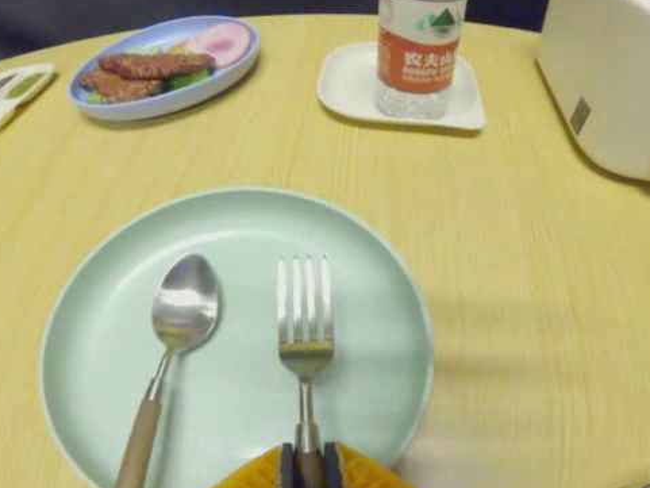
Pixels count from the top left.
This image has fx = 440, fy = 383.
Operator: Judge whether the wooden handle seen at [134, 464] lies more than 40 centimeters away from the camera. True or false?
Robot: false
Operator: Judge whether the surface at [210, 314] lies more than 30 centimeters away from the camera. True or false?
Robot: false
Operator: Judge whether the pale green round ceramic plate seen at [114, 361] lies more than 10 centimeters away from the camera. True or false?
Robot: true
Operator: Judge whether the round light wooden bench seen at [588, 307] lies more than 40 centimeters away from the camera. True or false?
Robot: false
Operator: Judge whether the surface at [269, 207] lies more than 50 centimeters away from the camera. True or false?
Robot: false
